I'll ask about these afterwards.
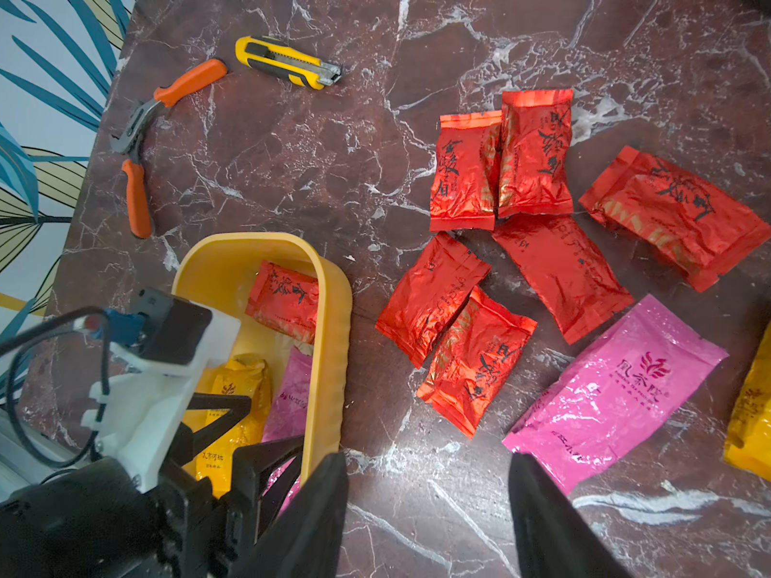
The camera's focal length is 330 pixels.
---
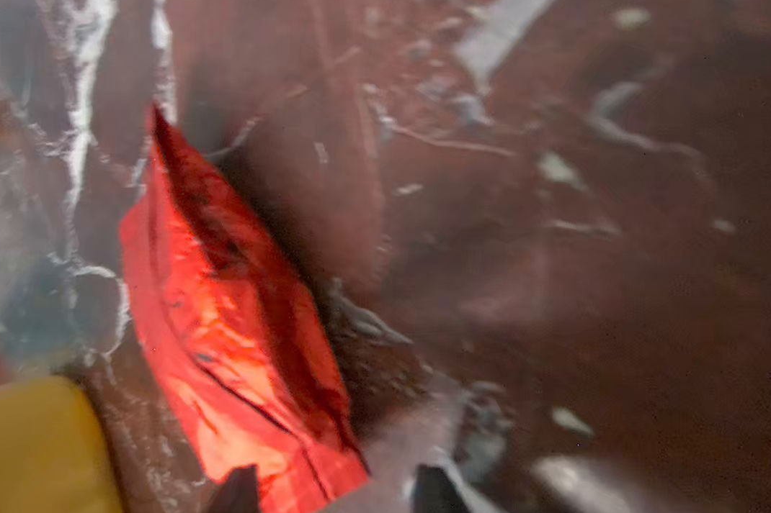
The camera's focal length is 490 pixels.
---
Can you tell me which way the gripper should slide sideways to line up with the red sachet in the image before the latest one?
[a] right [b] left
a
